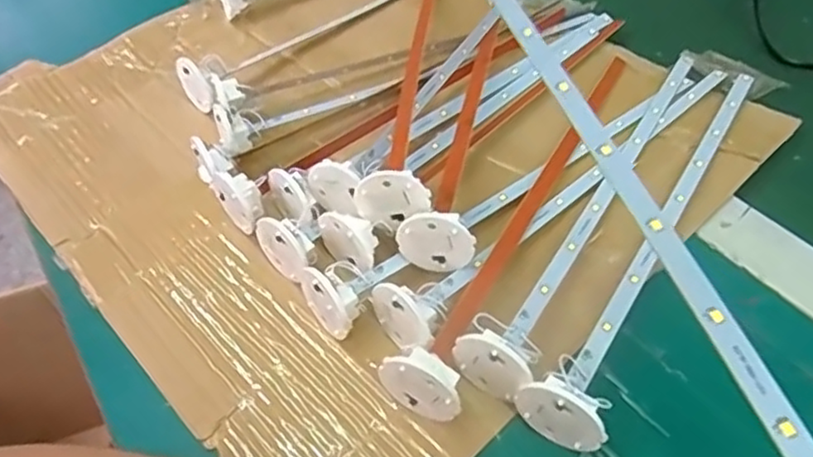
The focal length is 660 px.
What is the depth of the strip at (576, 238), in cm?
36.2
